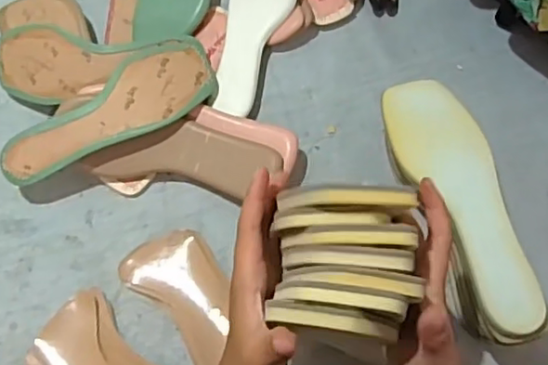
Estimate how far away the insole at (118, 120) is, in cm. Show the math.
Endpoints: (0, 160), (211, 67)
Actual span ≈ 23.5 cm
Span in pixels = √((211 - 0)² + (160 - 67)²) = 231 px
Focal length ≈ 610 px
Depth = focal length × actual span / span in pixels = 610 × 23.5 / 231 = 62.1 cm
